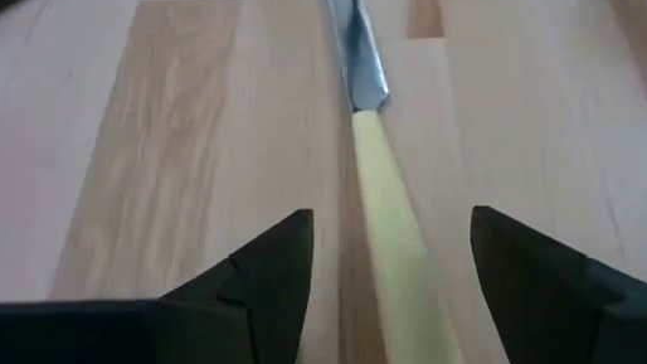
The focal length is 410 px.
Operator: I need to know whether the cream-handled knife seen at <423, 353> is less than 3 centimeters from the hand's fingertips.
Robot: No.
